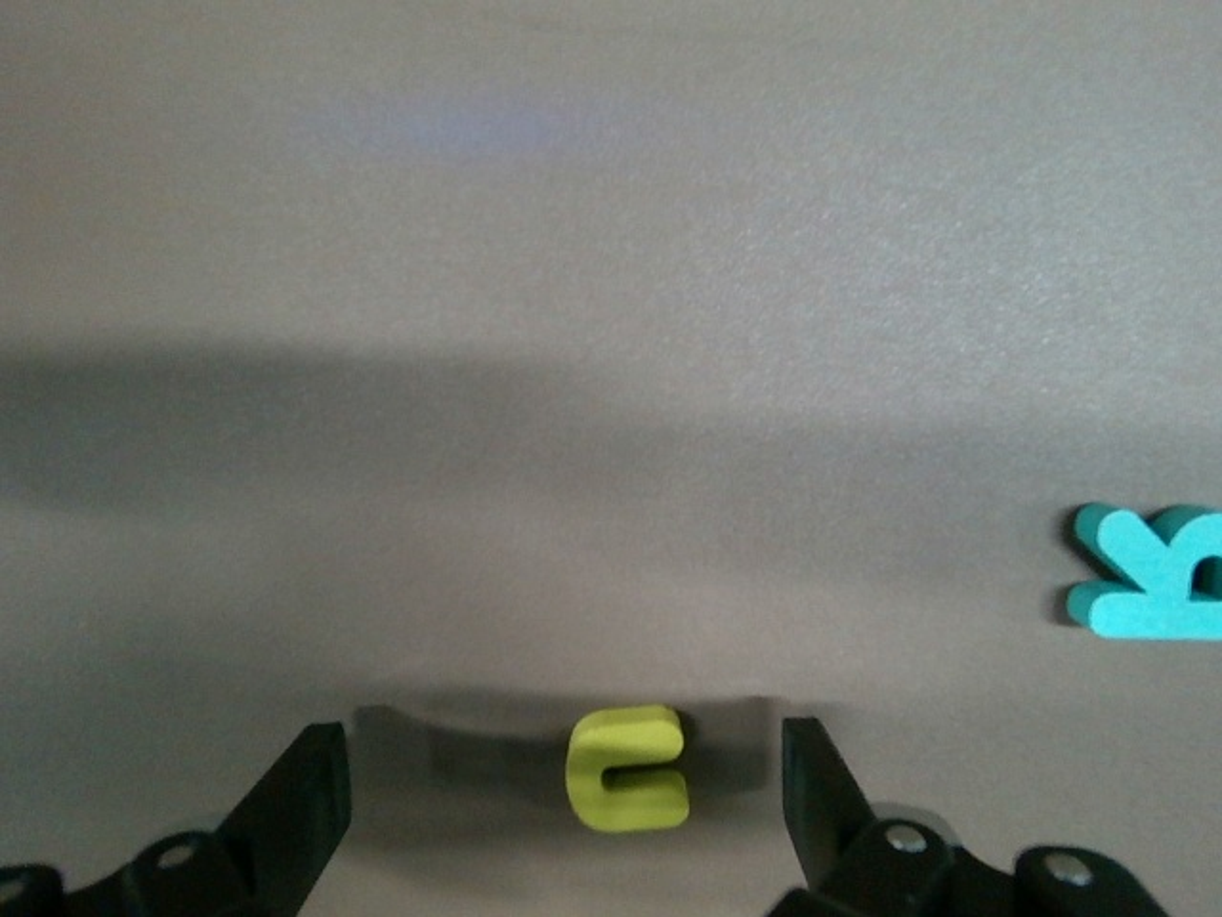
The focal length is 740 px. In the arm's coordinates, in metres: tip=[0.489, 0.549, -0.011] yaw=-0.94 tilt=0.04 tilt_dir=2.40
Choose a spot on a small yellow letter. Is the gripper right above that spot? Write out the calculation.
Small yellow letter: pixel (629, 768)
Where the gripper would land: (566, 730)
Gap right in the picture ~ 0.014 m
Gap up in the picture ~ -0.003 m
Picture right, in the arm's axes = (cos(yaw), sin(yaw)) = (cos(-0.94), sin(-0.94)) = (0.590, -0.808)
Picture up, in the arm's axes = (-sin(yaw), cos(yaw)) = (0.808, 0.590)
Move = gap right * picture right + gap up * picture up = 0.014 * (0.590, -0.808) + (-0.003) * (0.808, 0.590) = (0.006, -0.013) m
Target = tip + move = (0.489, 0.549) + (0.006, -0.013) = (0.495, 0.536) m
Length of the move = sqrt(0.006**2 + (-0.013)**2) = 0.014 m
Lined up (within 0.02 m)? 0.014 < 0.02, so yes
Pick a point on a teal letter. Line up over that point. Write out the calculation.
Teal letter: pixel (1152, 574)
Where the gripper would land: (566, 730)
Gap right in the picture ~ 0.116 m
Gap up in the picture ~ 0.039 m
Picture right, in the arm's axes = (cos(yaw), sin(yaw)) = (cos(-0.94), sin(-0.94)) = (0.590, -0.808)
Picture up, in the arm's axes = (-sin(yaw), cos(yaw)) = (0.808, 0.590)
Move = gap right * picture right + gap up * picture up = 0.116 * (0.590, -0.808) + 0.039 * (0.808, 0.590) = (0.100, -0.071) m
Target = tip + move = (0.489, 0.549) + (0.100, -0.071) = (0.589, 0.478) m
Length of the move = sqrt(0.100**2 + (-0.071)**2) = 0.123 m
Lined up already (within 0.02 m)? 0.123 >= 0.02, so no
